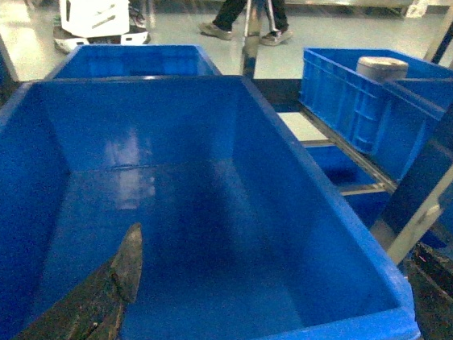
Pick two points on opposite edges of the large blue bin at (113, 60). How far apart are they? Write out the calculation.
Real span: about 33.2 cm
Edge pixels: (62, 62), (209, 59)
Span in pixels = sqrt((209 - 62)^2 + (62 - 59)^2) = 147 px
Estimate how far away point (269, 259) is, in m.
0.468
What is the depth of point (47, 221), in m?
0.466
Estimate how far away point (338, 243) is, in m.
0.297
